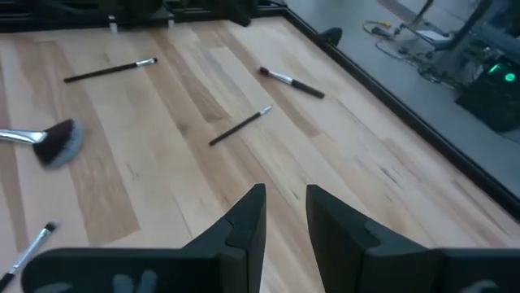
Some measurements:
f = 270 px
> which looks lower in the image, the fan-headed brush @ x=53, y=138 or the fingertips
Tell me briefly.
The fingertips are lower in the image.
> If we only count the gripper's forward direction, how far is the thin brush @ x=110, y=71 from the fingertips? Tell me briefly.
The thin brush @ x=110, y=71: 335 millimetres.
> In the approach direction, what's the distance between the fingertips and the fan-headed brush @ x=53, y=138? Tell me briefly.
194 millimetres.
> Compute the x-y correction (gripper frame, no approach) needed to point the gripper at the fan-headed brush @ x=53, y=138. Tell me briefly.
It's 253 millimetres left and 41 millimetres down.
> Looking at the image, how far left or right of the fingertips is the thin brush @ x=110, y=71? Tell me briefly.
Looks like 249 millimetres left.
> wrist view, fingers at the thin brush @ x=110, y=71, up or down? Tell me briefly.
I'd say up.
